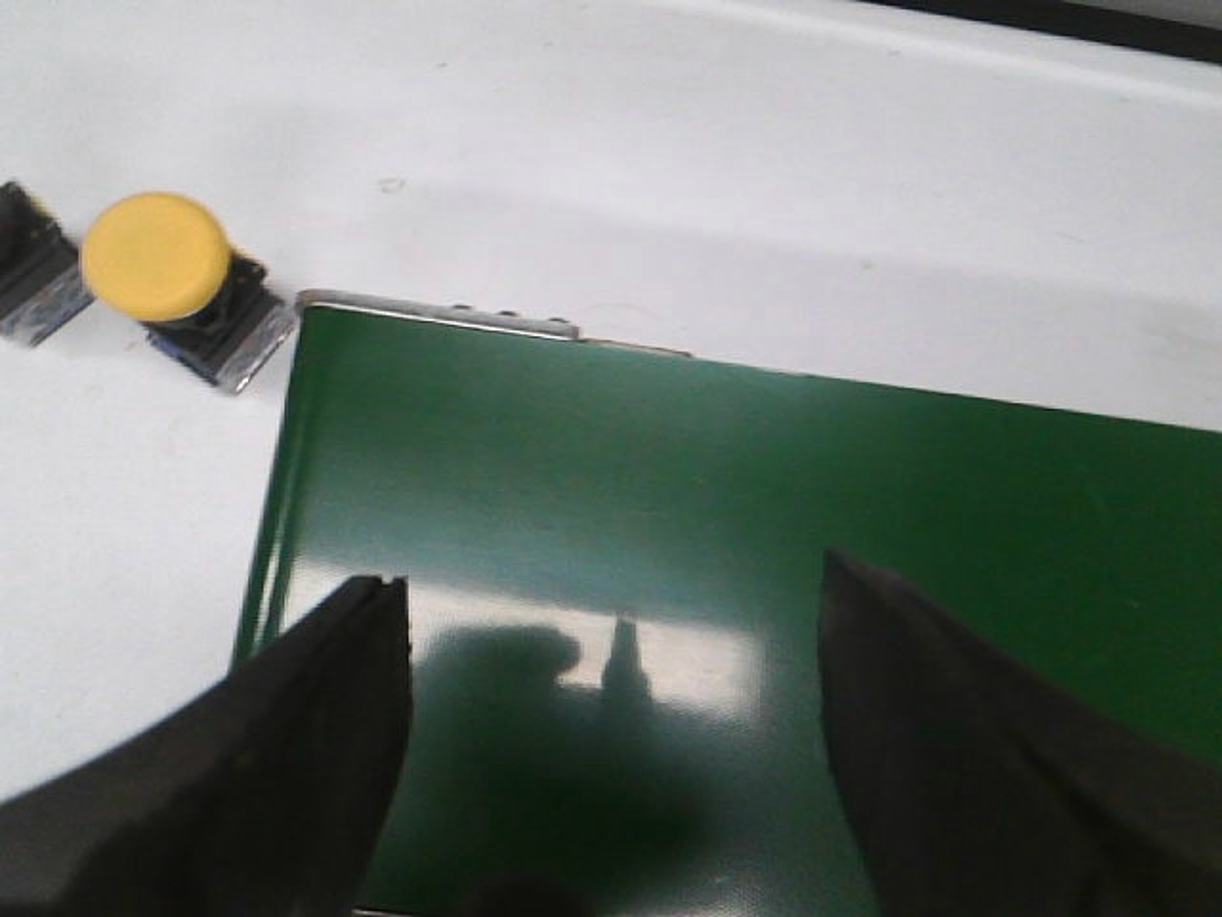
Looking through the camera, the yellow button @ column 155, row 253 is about 26.4 cm away.
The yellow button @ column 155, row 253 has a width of 3.8 cm.
